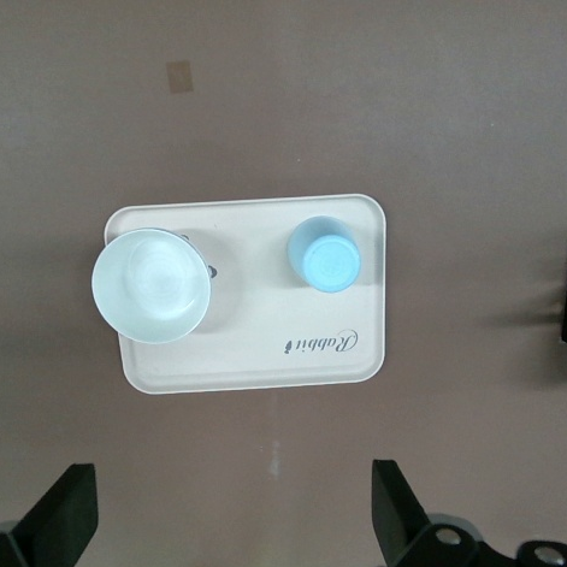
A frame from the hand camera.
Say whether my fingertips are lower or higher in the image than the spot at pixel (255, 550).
The fingertips are higher in the image.
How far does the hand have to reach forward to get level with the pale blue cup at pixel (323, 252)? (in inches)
Estimated 10.9 inches.
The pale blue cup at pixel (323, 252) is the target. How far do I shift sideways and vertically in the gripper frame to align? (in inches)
Shift 2.5 inches to the right and 3.0 inches up.
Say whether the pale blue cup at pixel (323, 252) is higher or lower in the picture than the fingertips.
The pale blue cup at pixel (323, 252) is higher in the picture.
